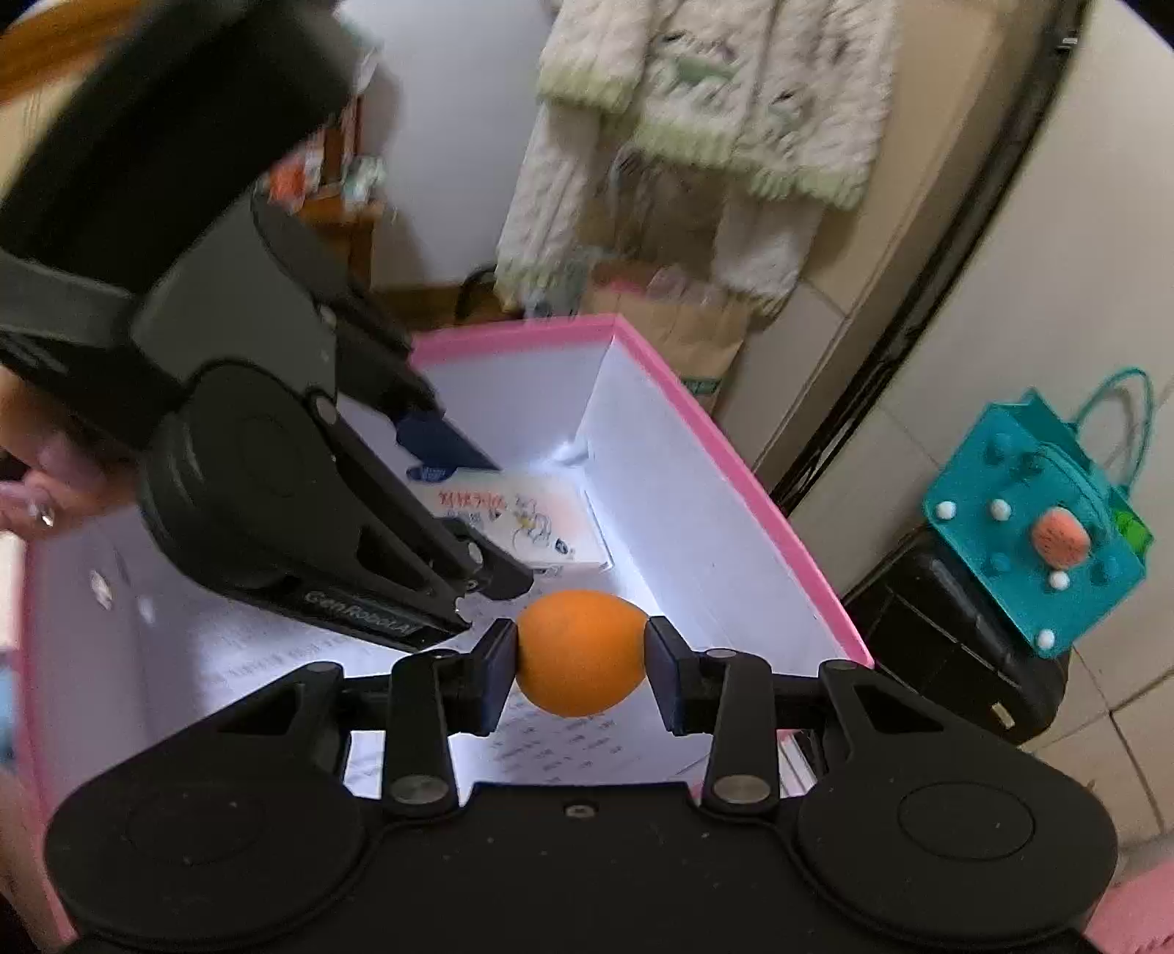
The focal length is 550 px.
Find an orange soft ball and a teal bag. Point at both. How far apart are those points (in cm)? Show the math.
Orange soft ball: at (580, 641), depth ≈ 14.5 cm
Teal bag: at (1033, 514), depth ≈ 47.8 cm
Gap across the image ≈ 53.6 cm
Depth gap = 47.8 - 14.5 = 33.3 cm
Distance = √(gap across the image² + depth gap²) = √(53.6² + 33.3²) = 63.1 cm
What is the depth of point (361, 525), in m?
0.11
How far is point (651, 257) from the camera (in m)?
1.25
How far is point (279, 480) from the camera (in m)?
0.09
